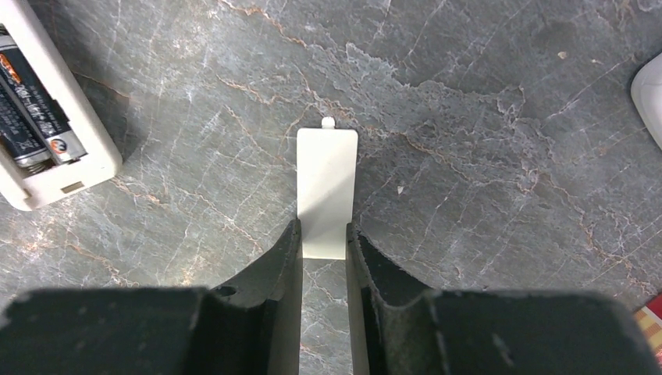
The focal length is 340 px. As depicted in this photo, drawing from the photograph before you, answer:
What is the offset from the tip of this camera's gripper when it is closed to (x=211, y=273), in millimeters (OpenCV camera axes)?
(-56, 25, 16)

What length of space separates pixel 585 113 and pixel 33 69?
0.644ft

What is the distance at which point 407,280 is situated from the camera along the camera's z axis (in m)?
0.084

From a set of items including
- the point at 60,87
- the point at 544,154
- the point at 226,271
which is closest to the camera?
the point at 60,87

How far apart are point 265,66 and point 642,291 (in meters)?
0.204

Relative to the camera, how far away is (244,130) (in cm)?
13.5

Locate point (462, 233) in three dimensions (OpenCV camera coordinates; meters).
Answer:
(0.060, 0.020, 0.152)

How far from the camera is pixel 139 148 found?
0.456 ft

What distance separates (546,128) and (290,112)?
10.0 centimetres

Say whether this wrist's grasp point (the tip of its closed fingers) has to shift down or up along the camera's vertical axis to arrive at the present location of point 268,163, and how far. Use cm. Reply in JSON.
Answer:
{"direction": "up", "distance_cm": 2.7}

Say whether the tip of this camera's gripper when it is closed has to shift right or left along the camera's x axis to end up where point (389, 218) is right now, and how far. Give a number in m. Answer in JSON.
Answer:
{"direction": "right", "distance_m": 0.028}

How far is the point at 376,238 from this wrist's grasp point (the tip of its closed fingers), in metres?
0.024

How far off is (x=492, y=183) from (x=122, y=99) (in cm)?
15.3

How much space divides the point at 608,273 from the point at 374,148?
0.426 ft

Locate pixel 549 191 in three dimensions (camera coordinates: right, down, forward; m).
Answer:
(0.093, 0.001, 0.142)

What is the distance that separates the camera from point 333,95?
0.420 feet

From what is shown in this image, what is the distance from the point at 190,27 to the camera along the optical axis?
0.119 meters

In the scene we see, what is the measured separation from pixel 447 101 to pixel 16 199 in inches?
6.32

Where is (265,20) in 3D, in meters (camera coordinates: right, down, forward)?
(-0.022, -0.059, 0.118)

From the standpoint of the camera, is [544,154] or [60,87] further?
[544,154]

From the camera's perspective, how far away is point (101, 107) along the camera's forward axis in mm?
132

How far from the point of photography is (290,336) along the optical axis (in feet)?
0.268

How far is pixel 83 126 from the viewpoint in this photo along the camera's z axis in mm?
119

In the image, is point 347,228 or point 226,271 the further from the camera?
point 226,271

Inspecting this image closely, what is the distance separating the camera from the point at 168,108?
13.2 centimetres

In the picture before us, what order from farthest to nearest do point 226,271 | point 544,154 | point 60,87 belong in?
point 226,271 → point 544,154 → point 60,87

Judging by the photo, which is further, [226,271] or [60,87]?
[226,271]
